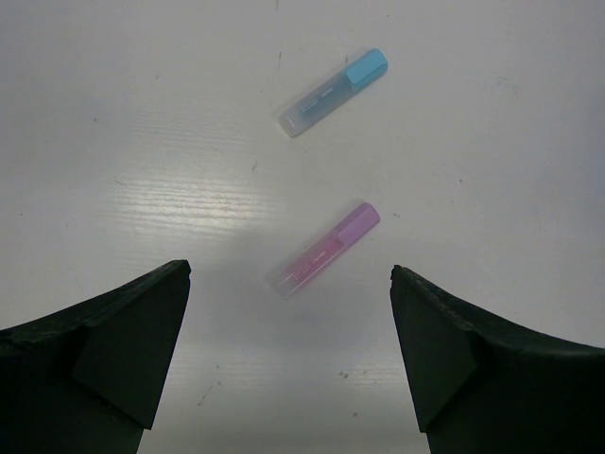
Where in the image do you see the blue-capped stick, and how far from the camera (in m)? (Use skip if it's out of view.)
column 334, row 94, 0.338 m
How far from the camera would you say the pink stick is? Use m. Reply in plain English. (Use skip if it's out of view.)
Estimated at 0.337 m.
